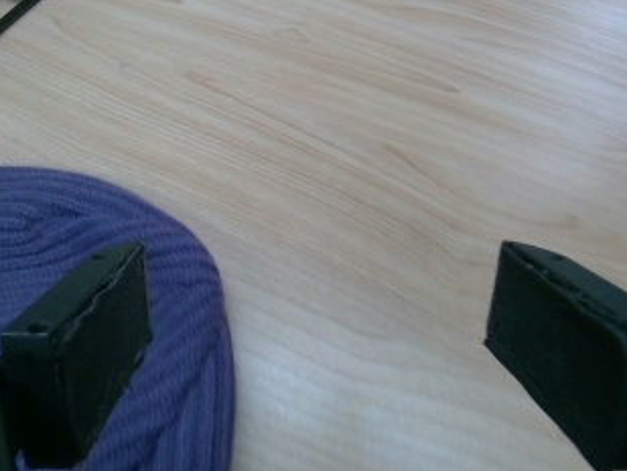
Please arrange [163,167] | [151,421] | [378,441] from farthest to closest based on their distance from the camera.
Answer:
[163,167]
[378,441]
[151,421]

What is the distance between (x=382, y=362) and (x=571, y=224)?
0.390ft

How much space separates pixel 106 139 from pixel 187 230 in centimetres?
7.8

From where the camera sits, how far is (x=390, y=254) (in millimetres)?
202

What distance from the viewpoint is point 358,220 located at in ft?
0.68

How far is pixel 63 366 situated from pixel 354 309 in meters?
0.14

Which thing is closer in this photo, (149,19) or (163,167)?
(163,167)

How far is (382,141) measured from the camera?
0.23 metres

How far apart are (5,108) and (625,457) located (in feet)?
0.89

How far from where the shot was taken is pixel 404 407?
0.17 m

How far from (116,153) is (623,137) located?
0.27m

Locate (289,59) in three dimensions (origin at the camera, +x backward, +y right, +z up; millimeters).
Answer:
(-253, -14, 101)

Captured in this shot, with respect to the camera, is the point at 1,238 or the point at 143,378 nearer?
the point at 143,378

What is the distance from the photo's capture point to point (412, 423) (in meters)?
0.17

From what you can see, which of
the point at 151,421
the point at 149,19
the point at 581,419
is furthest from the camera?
the point at 149,19

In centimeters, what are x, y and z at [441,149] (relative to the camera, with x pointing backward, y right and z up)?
(-23.4, 6.6, 4.5)

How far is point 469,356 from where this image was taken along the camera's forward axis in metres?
0.18

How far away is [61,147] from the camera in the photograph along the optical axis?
20.8 centimetres

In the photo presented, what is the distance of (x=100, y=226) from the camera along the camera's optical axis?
0.17 m

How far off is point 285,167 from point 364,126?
50mm

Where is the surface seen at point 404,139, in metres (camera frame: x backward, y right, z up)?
(-0.235, 0.047, 0.050)

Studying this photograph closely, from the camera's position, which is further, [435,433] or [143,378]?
[435,433]

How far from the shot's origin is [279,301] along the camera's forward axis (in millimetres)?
185
